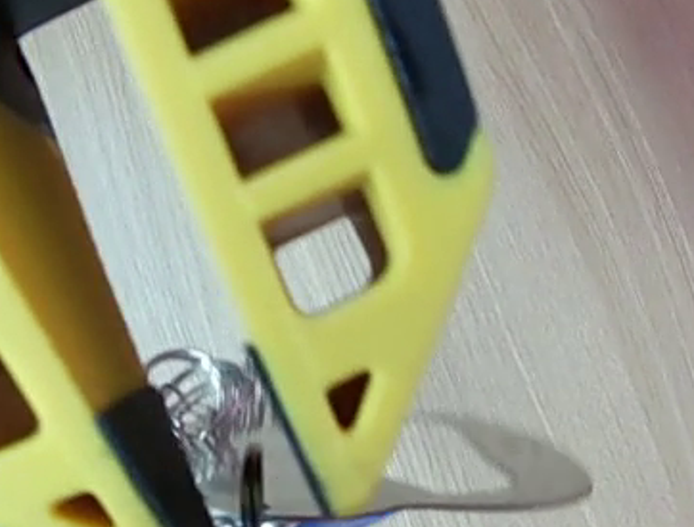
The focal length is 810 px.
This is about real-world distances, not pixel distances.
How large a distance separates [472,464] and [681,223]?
160 millimetres

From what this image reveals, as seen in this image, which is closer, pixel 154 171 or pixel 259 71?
pixel 259 71

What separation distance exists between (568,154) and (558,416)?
5.12 inches

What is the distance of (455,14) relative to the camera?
0.40 meters

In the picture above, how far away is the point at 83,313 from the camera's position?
7.7cm

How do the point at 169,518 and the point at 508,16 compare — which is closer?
the point at 169,518

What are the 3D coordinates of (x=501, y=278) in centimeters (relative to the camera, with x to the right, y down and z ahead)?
(7.6, 0.8, 39.3)

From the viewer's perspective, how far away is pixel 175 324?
0.40 metres

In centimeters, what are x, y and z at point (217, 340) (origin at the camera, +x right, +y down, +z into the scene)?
(-6.4, 3.9, 40.1)

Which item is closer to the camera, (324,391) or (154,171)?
(324,391)

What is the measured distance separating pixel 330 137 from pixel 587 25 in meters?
0.37

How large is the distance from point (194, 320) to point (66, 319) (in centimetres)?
33.7

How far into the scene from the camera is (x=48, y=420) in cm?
6.4

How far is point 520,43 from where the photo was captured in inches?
15.64

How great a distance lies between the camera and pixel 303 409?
2.89 inches

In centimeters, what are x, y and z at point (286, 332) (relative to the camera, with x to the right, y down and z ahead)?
(-0.5, 0.6, 7.0)

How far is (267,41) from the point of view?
63 millimetres

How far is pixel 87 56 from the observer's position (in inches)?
16.23

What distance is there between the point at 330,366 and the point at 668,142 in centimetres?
36.6

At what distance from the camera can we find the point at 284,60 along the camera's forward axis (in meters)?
0.06

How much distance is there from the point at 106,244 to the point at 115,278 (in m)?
0.02
